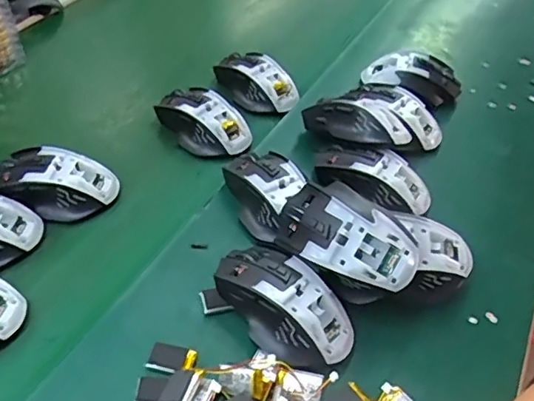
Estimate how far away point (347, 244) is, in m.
0.40
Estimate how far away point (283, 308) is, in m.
0.39
